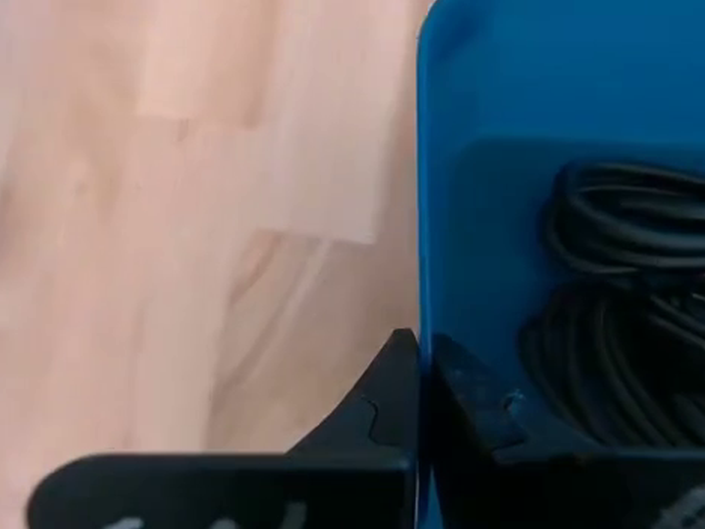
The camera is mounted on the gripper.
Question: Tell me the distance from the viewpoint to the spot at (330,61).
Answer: 15.8 cm.

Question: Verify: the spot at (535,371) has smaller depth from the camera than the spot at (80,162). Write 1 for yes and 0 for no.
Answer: 1

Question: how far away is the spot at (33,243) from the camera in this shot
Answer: 16.6 cm.

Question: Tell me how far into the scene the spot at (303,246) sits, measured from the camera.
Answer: 15.5 cm.

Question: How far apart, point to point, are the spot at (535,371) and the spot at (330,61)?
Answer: 11.6 cm.

